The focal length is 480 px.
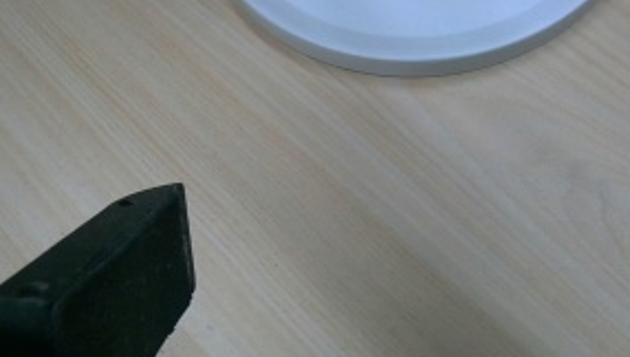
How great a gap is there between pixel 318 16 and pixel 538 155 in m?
0.109

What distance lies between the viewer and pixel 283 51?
8.55 inches

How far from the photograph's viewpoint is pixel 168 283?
3.47 inches

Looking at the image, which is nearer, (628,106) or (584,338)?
(584,338)

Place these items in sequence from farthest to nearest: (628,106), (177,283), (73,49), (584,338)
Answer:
(73,49), (628,106), (584,338), (177,283)

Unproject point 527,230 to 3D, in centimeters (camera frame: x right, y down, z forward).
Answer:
(8.1, 2.0, 17.3)

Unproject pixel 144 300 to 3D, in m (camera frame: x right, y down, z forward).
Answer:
(-0.027, 0.019, 0.080)

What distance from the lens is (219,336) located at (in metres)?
0.184

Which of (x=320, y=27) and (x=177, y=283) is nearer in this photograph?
(x=177, y=283)

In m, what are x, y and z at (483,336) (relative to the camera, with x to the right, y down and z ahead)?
(0.060, 0.056, 0.166)

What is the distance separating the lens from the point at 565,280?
0.543 ft

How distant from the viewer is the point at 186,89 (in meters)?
0.221

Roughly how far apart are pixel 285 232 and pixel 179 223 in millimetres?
103

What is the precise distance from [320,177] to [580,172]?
103 millimetres

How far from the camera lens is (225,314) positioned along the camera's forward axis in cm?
18.6

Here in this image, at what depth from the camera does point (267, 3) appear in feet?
0.702

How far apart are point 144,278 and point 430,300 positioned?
120mm

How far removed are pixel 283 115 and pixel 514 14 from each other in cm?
10.6

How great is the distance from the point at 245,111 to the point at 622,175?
0.156m

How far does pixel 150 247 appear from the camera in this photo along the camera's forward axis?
3.21 inches

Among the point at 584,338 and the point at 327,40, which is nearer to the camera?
the point at 584,338

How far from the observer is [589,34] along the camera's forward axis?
7.55 inches

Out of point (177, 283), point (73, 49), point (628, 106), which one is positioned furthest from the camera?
point (73, 49)
